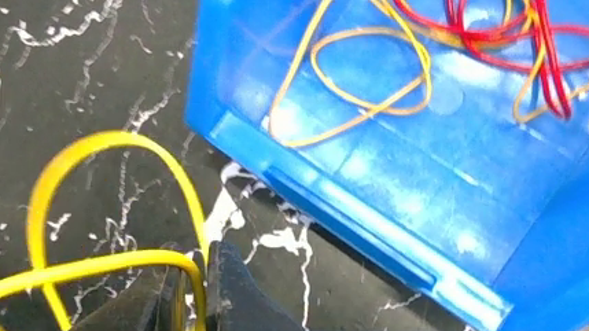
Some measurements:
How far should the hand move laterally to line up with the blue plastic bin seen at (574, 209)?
right by 13.6 cm
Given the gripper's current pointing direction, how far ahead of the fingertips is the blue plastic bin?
4.8 cm
